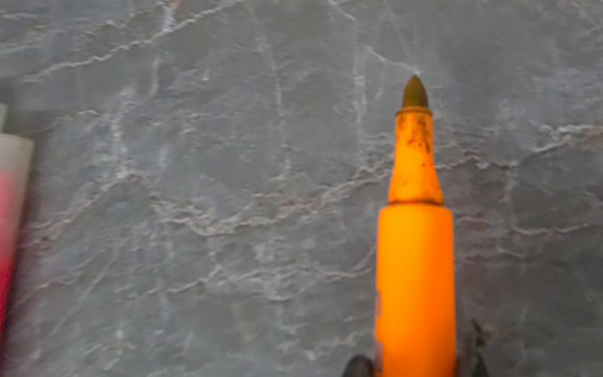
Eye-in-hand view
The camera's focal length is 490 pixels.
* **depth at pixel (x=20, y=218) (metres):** 0.177
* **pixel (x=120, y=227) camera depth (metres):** 0.165
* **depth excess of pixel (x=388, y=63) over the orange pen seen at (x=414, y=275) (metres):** 0.047
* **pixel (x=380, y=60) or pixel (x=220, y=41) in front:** pixel (x=380, y=60)
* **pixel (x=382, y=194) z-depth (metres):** 0.129
